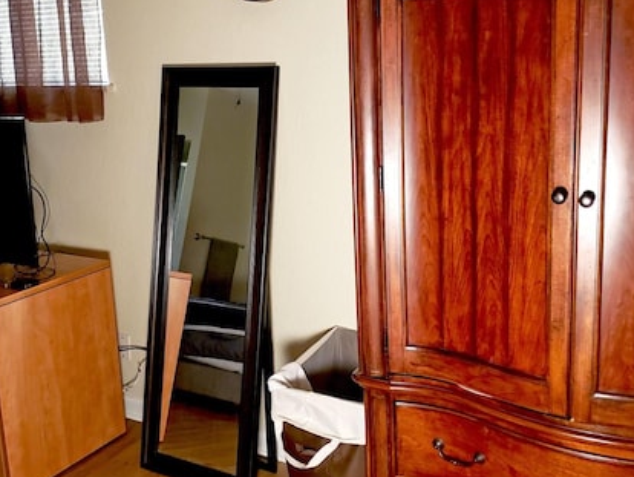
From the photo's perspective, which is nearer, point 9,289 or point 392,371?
point 392,371

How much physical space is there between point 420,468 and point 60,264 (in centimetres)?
168

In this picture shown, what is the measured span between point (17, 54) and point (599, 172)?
2.39m

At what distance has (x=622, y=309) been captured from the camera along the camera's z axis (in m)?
1.46

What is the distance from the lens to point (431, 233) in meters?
1.67

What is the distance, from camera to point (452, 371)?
1.72 m

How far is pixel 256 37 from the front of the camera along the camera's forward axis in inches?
95.1

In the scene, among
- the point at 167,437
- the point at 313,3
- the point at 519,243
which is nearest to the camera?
the point at 519,243

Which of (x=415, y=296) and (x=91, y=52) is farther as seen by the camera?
(x=91, y=52)

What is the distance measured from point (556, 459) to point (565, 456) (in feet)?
0.08

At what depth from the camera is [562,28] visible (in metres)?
1.39

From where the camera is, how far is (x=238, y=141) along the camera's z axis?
2.51m

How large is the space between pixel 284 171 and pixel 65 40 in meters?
1.06

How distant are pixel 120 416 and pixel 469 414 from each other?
1.75 m

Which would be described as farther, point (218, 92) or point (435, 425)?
point (218, 92)

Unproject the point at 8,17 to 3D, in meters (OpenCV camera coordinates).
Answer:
(-1.26, -0.90, 2.89)

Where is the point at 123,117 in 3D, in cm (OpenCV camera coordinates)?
(-76, -47, 280)

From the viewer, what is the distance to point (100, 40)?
2755 millimetres

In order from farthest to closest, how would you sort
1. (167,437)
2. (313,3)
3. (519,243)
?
1. (167,437)
2. (313,3)
3. (519,243)

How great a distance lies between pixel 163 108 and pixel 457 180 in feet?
4.62

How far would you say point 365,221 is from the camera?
1715 millimetres

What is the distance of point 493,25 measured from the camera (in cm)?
148

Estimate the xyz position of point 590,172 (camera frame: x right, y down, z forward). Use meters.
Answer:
(0.53, -0.13, 1.42)
